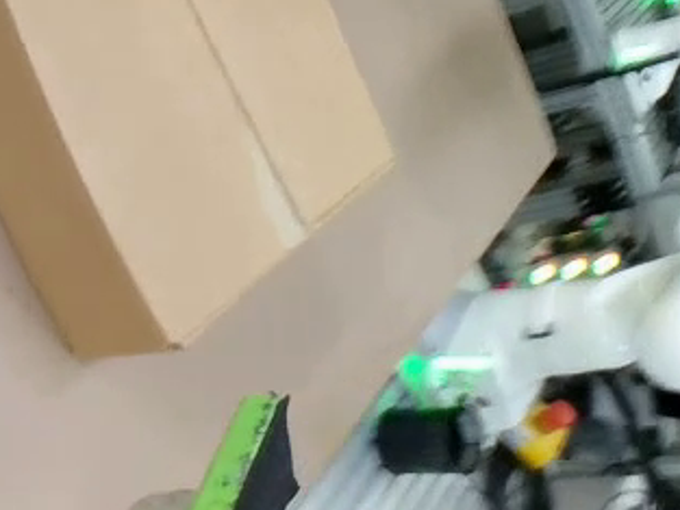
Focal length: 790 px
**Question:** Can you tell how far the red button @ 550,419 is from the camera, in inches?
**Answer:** ~40.1 inches.

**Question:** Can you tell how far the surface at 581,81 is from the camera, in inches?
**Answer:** ~67.4 inches.

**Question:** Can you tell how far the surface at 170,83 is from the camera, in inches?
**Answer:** ~16.9 inches.

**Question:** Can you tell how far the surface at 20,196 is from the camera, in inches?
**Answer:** ~16.6 inches.

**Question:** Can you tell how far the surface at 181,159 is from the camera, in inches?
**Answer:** ~16.9 inches.

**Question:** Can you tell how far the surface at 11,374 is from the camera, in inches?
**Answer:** ~17.3 inches.

